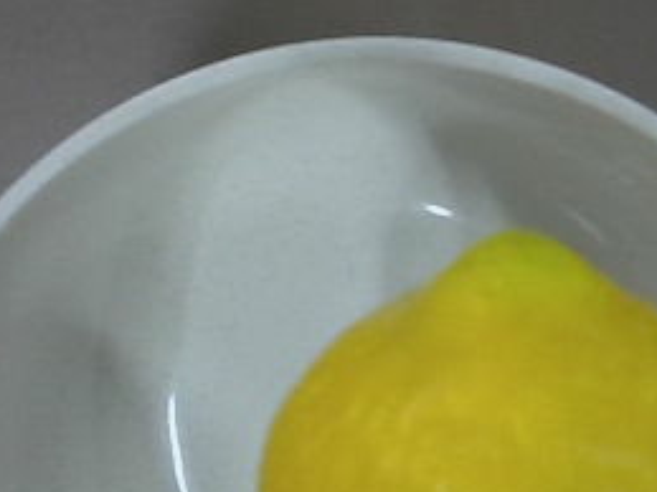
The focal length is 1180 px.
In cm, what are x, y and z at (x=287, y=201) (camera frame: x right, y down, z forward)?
(-0.8, -0.9, 22.7)

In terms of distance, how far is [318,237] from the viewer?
0.229m

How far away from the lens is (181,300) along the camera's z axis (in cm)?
23.1

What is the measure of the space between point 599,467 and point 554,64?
4.58 inches

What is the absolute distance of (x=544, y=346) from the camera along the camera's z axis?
13.9 centimetres

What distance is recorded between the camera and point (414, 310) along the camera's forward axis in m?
0.151

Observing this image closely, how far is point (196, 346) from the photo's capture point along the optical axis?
0.234 metres

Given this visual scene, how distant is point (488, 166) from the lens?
22.7cm

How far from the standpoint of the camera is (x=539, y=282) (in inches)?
5.90

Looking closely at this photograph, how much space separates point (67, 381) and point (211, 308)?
0.101ft

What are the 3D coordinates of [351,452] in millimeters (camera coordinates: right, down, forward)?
(3, 23, 137)

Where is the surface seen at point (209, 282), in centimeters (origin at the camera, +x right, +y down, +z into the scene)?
(-2.3, 0.7, 23.1)

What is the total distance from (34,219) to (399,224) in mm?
73

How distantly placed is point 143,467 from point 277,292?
42 mm

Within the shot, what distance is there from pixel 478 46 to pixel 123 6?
70mm

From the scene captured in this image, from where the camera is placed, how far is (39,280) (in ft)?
0.652

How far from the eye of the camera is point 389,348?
0.145 meters
